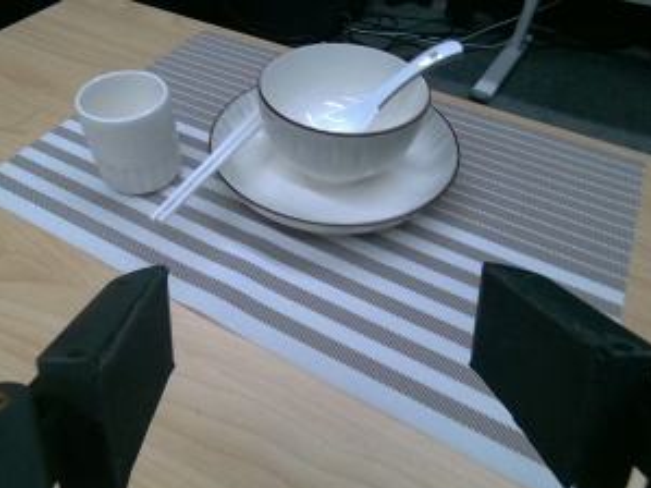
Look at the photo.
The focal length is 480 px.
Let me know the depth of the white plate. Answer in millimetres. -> 340 mm
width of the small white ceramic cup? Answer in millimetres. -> 60 mm
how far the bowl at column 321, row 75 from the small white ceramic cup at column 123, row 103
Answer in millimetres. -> 148 mm
